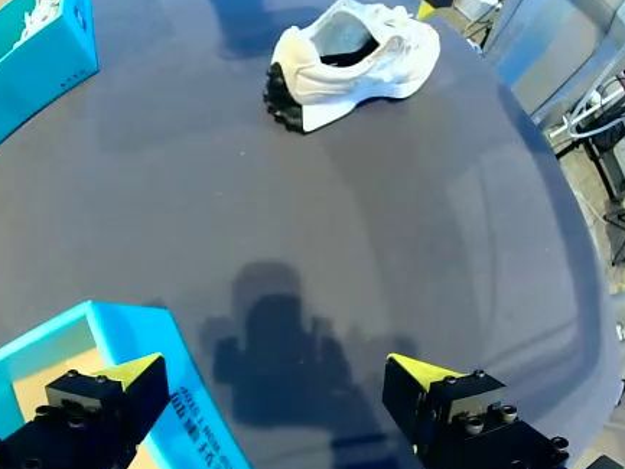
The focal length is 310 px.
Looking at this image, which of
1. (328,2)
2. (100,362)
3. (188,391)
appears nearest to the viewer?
(188,391)

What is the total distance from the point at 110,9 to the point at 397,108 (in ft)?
2.034

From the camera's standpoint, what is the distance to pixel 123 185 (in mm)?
315

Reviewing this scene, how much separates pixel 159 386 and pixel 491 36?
1089 millimetres

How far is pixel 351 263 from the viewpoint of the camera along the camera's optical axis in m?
0.321

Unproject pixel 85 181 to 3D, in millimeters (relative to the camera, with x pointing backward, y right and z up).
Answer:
(-311, -290, 73)

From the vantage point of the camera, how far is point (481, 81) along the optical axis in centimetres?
42.8

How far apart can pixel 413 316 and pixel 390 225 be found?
0.341 feet

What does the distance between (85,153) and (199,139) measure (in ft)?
0.559

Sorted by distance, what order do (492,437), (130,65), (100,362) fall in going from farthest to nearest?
(130,65)
(100,362)
(492,437)

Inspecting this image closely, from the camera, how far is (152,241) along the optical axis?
0.992 feet

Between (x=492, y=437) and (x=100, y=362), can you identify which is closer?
(x=492, y=437)

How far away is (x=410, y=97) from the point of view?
0.391 m

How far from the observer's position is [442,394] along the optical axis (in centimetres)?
7.2

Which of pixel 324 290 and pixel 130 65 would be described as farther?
pixel 130 65

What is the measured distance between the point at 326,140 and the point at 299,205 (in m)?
0.091

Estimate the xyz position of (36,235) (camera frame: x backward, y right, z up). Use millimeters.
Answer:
(-284, -365, 2)

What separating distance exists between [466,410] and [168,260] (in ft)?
1.004

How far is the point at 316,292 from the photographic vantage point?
30.9 centimetres

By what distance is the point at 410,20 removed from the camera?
329 mm

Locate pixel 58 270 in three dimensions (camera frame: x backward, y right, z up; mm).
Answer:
(-278, -310, -43)

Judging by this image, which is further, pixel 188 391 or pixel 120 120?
pixel 120 120

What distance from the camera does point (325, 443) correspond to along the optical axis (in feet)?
0.880
